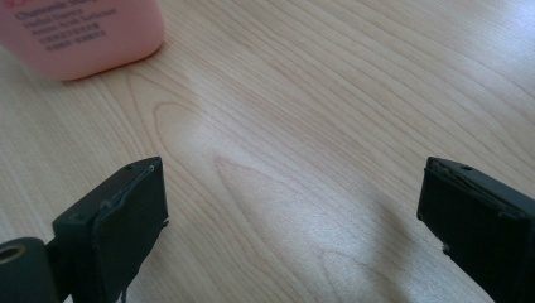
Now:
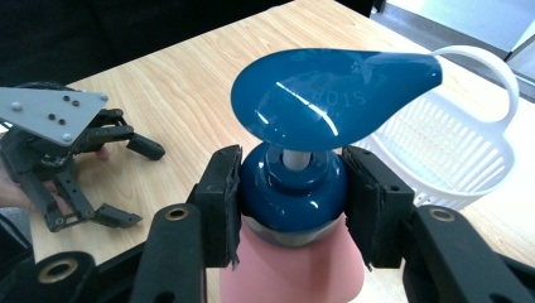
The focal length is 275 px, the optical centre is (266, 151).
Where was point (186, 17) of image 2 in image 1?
out of view
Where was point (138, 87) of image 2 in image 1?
out of view
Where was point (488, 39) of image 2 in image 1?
out of view
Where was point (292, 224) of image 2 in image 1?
moved
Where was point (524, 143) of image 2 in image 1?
out of view
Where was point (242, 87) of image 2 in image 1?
moved
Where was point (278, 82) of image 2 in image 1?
moved
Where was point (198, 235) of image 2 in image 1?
on the gripper
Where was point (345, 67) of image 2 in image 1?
moved
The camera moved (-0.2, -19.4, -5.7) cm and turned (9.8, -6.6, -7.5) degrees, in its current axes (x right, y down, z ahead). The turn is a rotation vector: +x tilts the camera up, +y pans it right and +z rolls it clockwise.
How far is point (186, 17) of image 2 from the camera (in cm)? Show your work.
Match in image 1: out of view, so can't triangulate
Estimated depth: about 122.2 cm
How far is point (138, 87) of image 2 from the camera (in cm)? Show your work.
Match in image 1: out of view, so can't triangulate
Estimated depth: about 42.3 cm
